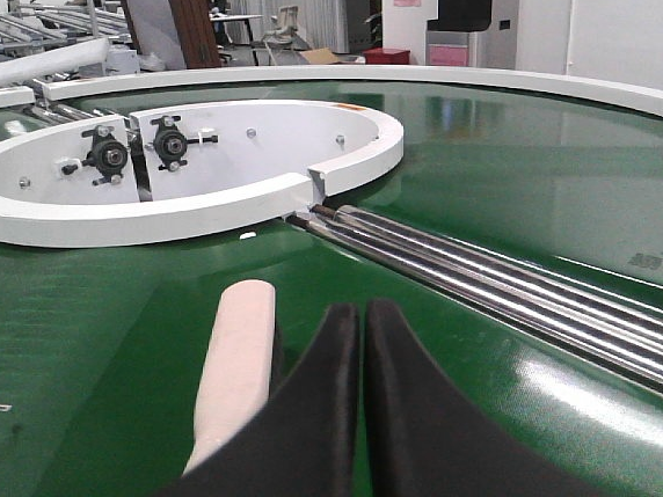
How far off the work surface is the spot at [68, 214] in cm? It's 3.7 centimeters up.
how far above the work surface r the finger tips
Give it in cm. The drop is 18.3 centimeters.
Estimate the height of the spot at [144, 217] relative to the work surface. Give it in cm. Its height is 3.4 centimeters.
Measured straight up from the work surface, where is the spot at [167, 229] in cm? It's 1.9 centimeters up.
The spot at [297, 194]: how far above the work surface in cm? It's 2.6 centimeters up.
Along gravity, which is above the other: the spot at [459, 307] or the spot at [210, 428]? It's the spot at [210, 428].
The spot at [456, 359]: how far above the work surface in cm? It's 0.0 centimeters up.
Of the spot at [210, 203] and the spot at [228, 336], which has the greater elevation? The spot at [228, 336] is higher.
